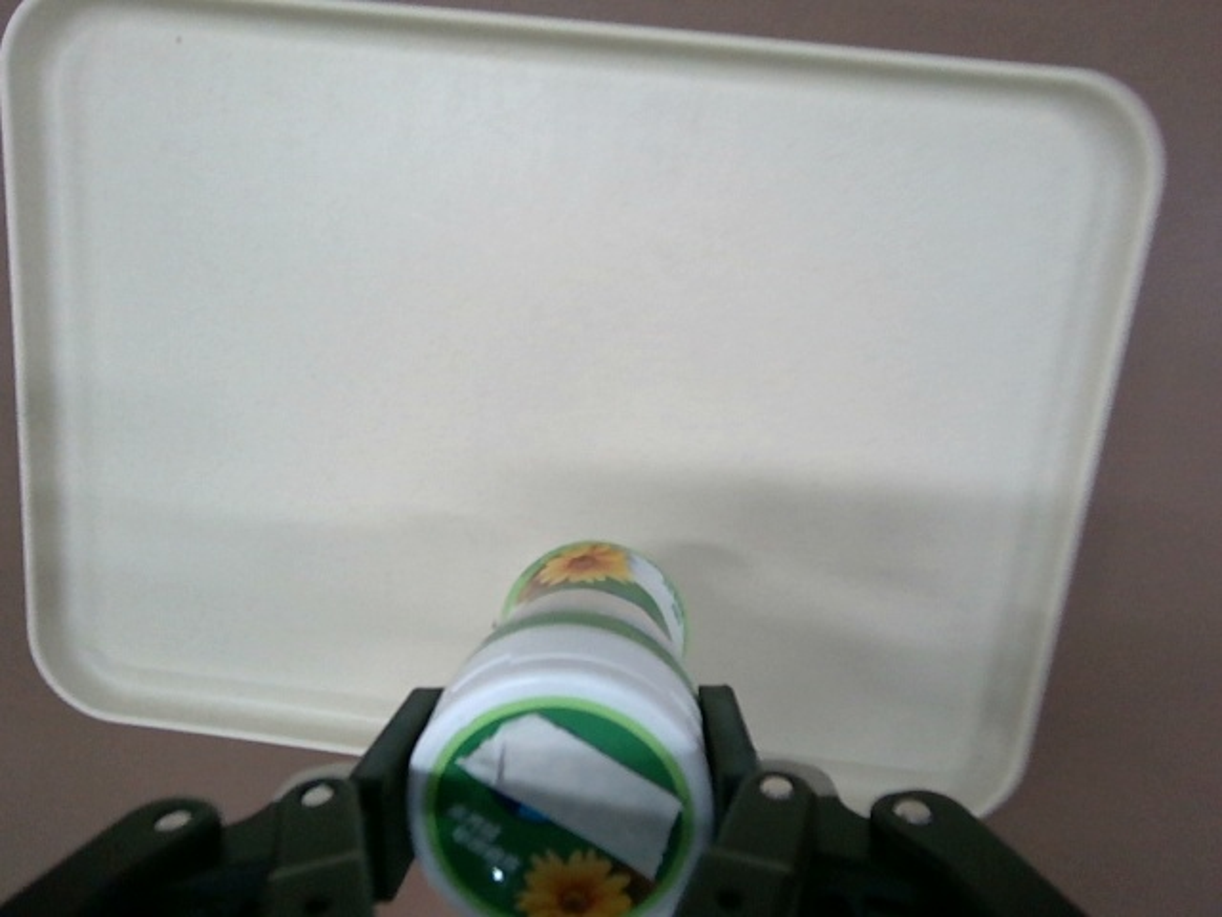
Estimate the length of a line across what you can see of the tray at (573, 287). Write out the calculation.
True size ~ 39.2 cm
Opposite edges: (17, 346), (1096, 453)
Size in the image = sqrt((1096 - 17)**2 + (453 - 346)**2) = 1084 px
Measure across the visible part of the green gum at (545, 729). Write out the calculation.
True size ~ 4.7 cm
Opposite edges: (424, 729), (701, 729)
Size in the image = 701 - 424 = 277 px
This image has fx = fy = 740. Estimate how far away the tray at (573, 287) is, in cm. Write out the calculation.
Distance from the camera = focal length * true size / size in the image = 740 * 39.2 / 1084 = 26.8 cm
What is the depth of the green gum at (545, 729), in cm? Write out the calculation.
Distance from the camera = focal length * true size / size in the image = 740 * 4.7 / 277 = 12.6 cm
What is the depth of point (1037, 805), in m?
0.287
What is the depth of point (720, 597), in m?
0.277
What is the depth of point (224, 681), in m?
0.295
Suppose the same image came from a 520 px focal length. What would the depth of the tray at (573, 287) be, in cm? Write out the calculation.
Distance from the camera = focal length * true size / size in the image = 520 * 39.2 / 1084 = 18.8 cm
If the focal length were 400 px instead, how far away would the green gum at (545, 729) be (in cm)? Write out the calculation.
Distance from the camera = focal length * true size / size in the image = 400 * 4.7 / 277 = 6.8 cm
